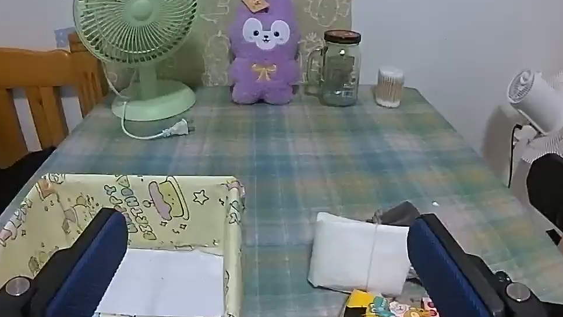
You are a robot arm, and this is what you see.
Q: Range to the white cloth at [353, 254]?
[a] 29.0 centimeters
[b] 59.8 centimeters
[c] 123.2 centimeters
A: [a] 29.0 centimeters
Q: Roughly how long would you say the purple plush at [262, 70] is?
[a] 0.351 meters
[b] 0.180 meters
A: [b] 0.180 meters
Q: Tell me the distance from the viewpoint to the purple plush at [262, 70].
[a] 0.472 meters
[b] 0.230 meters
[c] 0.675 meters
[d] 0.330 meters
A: [c] 0.675 meters
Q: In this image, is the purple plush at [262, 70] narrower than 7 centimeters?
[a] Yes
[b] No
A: [b] No
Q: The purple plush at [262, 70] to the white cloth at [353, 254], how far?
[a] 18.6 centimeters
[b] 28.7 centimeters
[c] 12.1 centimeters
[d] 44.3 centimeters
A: [d] 44.3 centimeters
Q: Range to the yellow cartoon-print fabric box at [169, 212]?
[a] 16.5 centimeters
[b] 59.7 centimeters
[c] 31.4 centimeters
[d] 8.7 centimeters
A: [c] 31.4 centimeters
